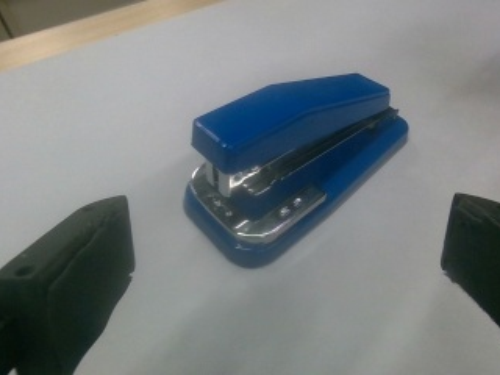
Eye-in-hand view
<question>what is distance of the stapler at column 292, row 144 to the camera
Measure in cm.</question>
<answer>14.0 cm.</answer>
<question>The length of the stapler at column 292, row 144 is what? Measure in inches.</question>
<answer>4.5 in.</answer>
